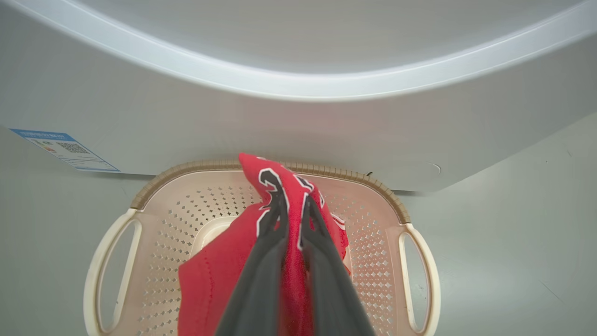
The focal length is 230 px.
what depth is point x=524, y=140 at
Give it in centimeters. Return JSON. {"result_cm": 22.1}
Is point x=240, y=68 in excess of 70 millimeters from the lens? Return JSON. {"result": true}
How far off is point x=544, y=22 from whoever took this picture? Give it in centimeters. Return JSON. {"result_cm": 11.6}
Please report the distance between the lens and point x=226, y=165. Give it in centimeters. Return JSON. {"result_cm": 24.9}
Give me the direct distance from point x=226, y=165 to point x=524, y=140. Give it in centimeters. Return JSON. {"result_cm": 31.1}
